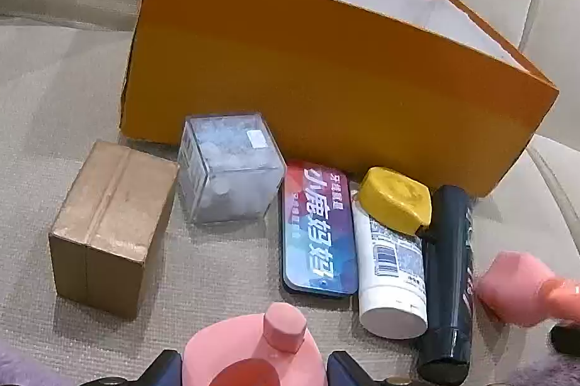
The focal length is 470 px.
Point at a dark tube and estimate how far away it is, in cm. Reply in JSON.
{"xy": [446, 283], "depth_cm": 24.6}
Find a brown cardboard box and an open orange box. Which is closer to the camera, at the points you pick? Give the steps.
Brown cardboard box: at (112, 226), depth: about 17.9 cm
Open orange box: at (320, 62), depth: about 23.8 cm
Compare the depths: 17.9 < 23.8
Closer: brown cardboard box
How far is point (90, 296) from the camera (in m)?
0.20
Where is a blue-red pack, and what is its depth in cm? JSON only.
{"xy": [313, 226], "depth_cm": 25.6}
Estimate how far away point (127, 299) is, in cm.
19.7
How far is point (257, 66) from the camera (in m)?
0.24
